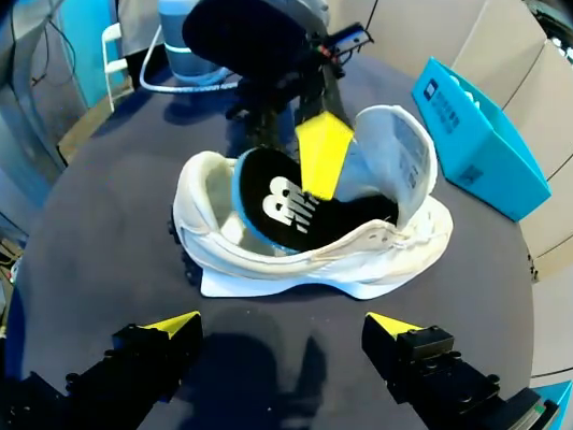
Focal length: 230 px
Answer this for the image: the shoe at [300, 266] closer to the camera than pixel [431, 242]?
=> Yes.
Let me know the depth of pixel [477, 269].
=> About 10.1 inches.
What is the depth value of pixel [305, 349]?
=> About 7.1 inches.
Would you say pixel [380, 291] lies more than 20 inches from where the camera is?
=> No.
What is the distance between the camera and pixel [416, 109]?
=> About 18.4 inches.
